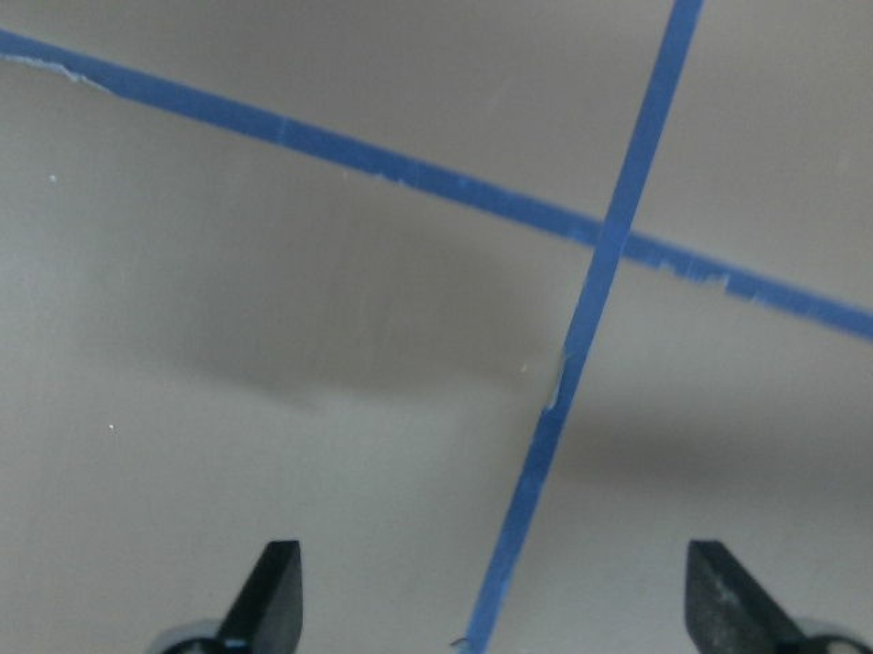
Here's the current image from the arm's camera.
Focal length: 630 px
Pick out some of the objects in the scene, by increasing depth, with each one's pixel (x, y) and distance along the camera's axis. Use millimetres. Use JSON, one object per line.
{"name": "blue tape", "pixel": [248, 120], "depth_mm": 214}
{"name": "blue tape", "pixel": [654, 113], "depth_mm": 222}

